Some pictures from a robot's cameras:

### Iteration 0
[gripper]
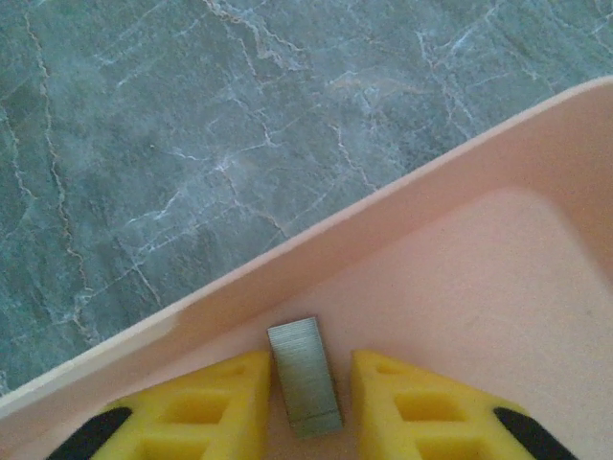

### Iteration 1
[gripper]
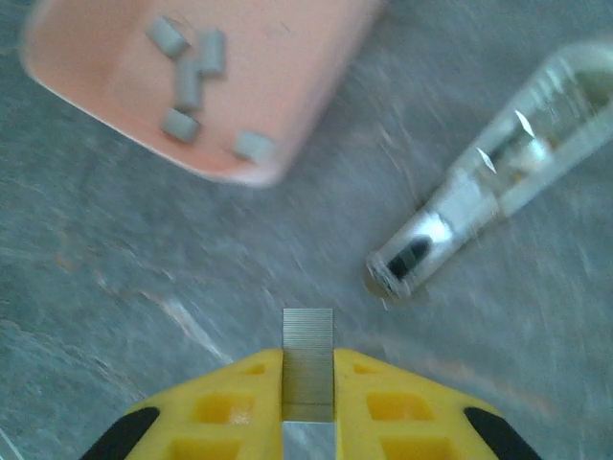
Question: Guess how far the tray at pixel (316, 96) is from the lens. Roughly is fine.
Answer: 180 millimeters

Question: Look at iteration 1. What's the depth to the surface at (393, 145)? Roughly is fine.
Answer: 171 millimeters

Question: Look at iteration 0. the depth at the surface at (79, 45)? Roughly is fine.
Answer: 114 millimeters

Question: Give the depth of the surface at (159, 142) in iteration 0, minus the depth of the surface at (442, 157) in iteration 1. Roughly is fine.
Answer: -58 millimeters

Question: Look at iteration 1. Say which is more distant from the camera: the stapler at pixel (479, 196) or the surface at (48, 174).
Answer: the surface at (48, 174)

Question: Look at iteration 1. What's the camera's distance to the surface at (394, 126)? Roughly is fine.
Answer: 172 millimeters

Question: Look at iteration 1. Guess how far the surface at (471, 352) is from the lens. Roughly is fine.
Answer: 155 millimeters

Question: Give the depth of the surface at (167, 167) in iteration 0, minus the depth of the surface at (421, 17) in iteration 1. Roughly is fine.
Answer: -69 millimeters

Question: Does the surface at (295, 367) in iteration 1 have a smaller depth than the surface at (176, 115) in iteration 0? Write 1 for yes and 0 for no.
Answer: 1

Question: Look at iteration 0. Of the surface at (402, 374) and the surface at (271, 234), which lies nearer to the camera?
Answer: the surface at (402, 374)

